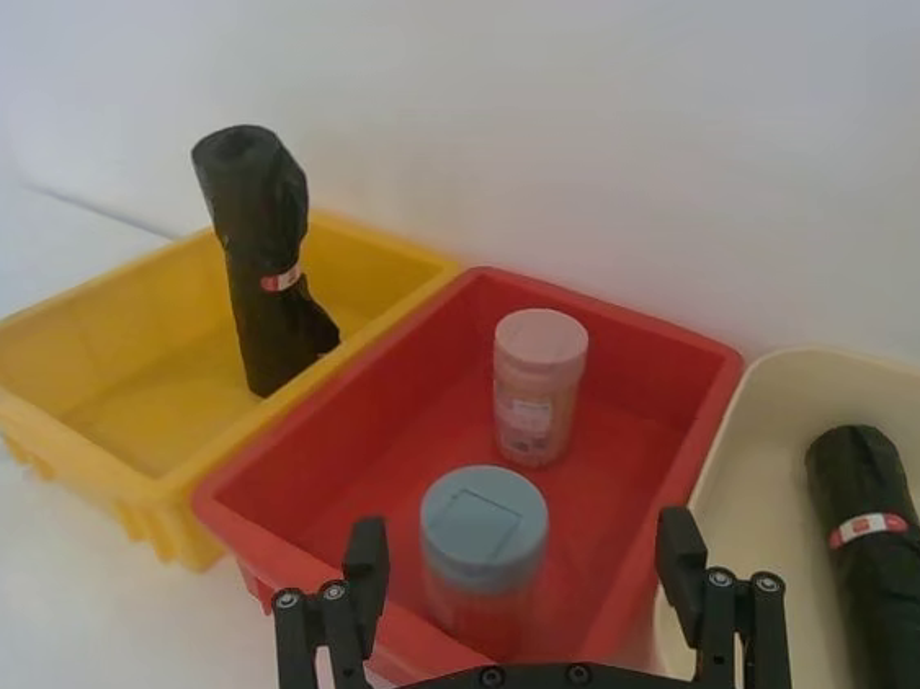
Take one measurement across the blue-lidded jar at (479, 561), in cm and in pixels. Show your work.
True span ≈ 4.4 cm
Opposite edges: (424, 559), (540, 564)
Apparent span = √((540 − 424)² + (564 − 559)²) = 116 px
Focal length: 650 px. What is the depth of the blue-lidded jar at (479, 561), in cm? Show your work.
Depth = focal length × true span ÷ apparent span = 650 × 4.4 ÷ 116 = 24.7 cm
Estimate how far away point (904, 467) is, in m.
0.368
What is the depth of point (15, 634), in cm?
29.3
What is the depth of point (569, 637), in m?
0.302
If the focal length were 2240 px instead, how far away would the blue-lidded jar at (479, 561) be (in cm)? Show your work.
Depth = focal length × true span ÷ apparent span = 2240 × 4.4 ÷ 116 = 85.0 cm
